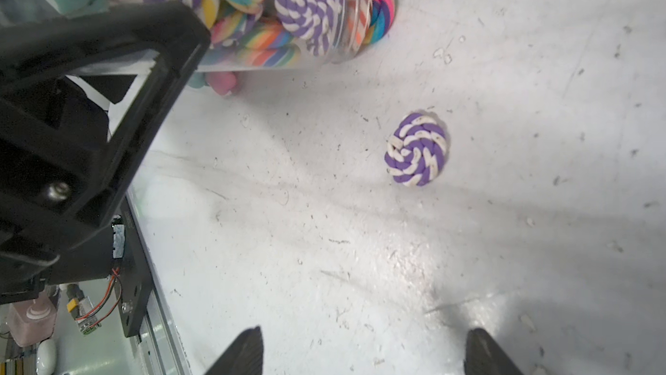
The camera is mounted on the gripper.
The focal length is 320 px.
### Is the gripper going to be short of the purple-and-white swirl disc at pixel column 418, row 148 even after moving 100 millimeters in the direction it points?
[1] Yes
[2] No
2

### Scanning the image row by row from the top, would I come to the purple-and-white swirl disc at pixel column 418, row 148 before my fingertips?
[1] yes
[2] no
1

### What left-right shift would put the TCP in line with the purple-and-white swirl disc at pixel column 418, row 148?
right: 20 millimeters

